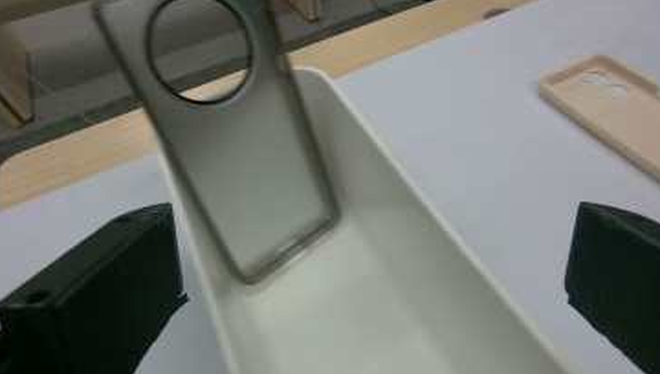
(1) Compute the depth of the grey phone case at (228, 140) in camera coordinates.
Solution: ~8.3 in.
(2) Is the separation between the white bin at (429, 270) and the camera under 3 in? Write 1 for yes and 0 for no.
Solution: 0
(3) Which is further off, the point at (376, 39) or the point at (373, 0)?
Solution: The point at (373, 0).
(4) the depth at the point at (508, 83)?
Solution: ~13.9 in.
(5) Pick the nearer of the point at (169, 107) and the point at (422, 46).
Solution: The point at (169, 107).
